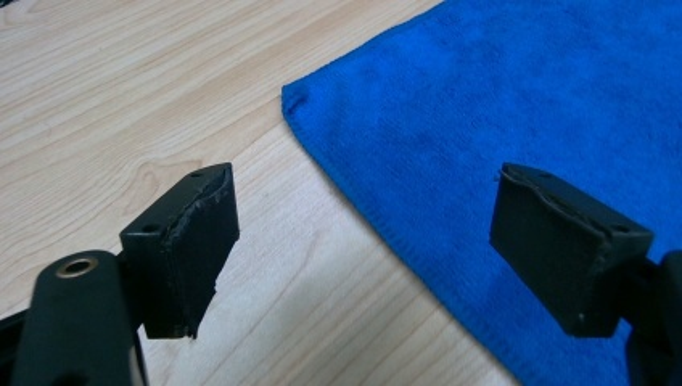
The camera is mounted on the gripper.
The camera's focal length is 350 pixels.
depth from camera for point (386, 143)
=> Approximately 15.8 cm
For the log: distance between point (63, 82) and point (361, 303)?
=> Approximately 19.2 cm
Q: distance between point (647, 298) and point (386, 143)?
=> Approximately 10.9 cm
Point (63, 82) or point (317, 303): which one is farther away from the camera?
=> Point (63, 82)
